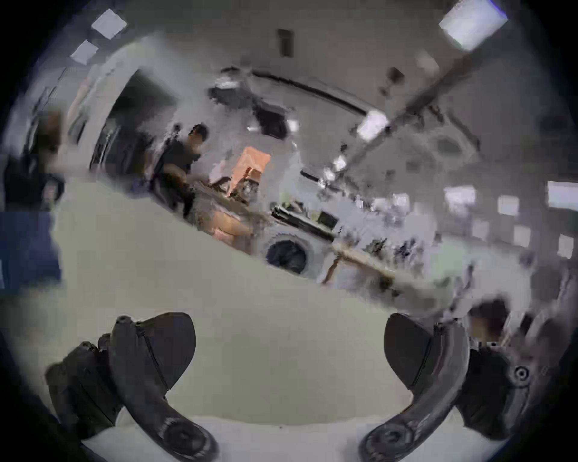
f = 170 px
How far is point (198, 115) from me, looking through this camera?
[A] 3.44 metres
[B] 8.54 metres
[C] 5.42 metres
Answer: A
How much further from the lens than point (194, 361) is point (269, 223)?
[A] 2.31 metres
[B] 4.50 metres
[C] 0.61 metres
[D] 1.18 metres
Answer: D
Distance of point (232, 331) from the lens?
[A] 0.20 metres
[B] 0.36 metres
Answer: B
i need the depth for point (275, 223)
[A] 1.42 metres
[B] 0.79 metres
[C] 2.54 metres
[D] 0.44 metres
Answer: A
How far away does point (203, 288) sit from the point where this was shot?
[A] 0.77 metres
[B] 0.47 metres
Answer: B
